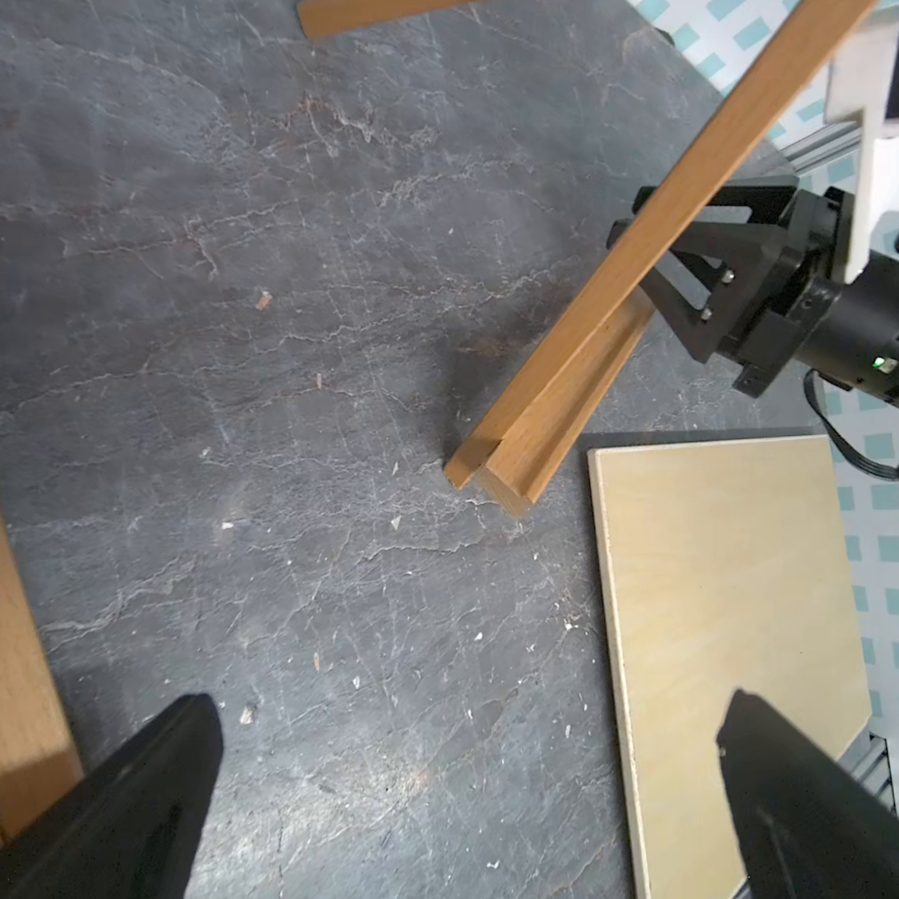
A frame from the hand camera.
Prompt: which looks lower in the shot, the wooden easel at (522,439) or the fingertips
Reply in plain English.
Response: In the shot, the fingertips appear lower than the wooden easel at (522,439).

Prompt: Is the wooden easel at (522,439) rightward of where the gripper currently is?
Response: Yes.

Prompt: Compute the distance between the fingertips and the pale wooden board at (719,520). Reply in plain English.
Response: 396 mm in a straight line.

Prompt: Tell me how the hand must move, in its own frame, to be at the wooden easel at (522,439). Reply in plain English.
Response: The gripper should go 26 mm to the right, 20 mm down and 143 mm forward.

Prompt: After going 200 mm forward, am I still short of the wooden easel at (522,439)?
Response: No.

